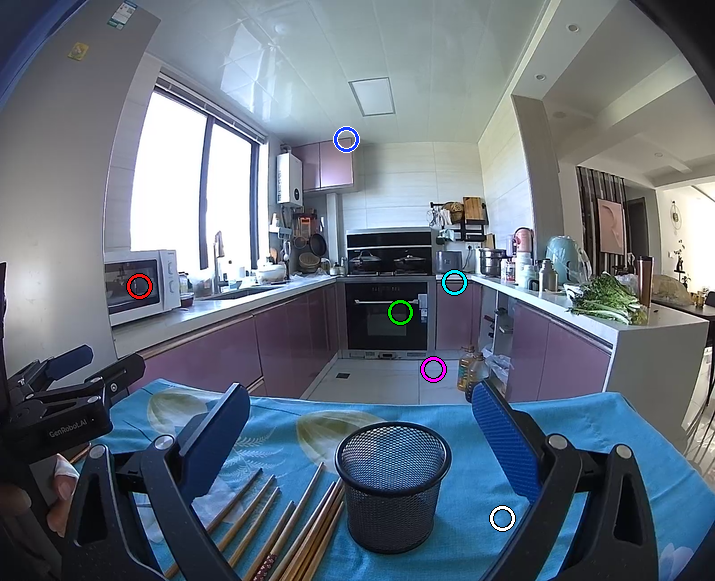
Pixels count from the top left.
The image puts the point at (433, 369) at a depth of 2.25 m.
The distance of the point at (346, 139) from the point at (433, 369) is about 2.43 m.
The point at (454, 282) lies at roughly 2.27 m from the camera.
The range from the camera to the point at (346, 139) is 2.48 m.
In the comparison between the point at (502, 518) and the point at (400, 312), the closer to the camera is the point at (502, 518).
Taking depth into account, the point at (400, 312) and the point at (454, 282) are 0.55 m apart.
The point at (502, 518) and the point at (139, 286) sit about 1.09 m from each other.
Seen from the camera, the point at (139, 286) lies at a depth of 0.72 m.
